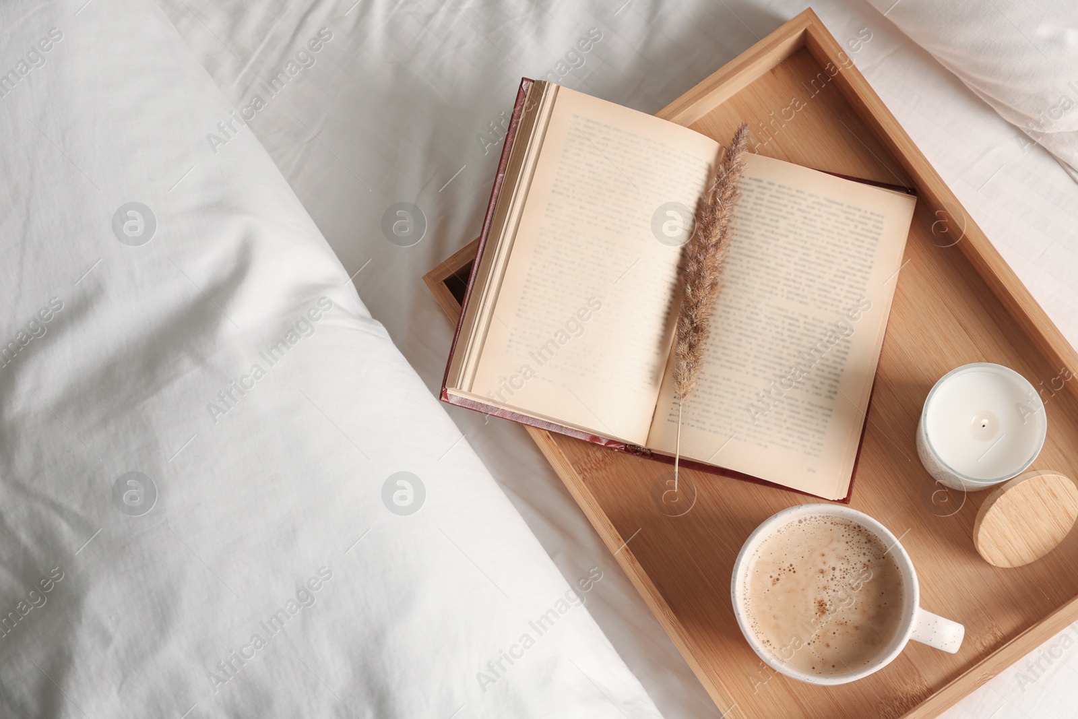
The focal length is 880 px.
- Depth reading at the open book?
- Around 523 millimeters.
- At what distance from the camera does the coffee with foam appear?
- Looks like 493 millimeters.
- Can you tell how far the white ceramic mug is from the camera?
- Estimated at 479 millimeters.
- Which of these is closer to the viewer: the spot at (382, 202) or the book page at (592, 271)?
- The book page at (592, 271), by the look of it.
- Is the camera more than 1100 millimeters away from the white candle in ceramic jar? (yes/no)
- no
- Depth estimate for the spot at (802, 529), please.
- It's roughly 493 millimeters from the lens.
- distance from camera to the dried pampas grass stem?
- Somewhere near 519 millimeters.
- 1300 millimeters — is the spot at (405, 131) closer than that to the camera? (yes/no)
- yes
